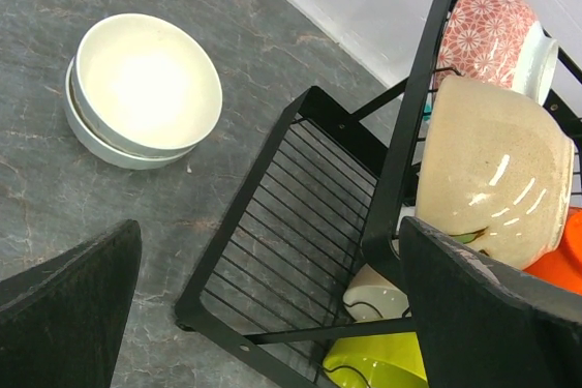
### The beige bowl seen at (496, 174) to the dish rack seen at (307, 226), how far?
around 307 millimeters

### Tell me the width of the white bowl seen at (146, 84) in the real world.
around 114 millimeters

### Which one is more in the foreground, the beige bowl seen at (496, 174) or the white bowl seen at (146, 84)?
the beige bowl

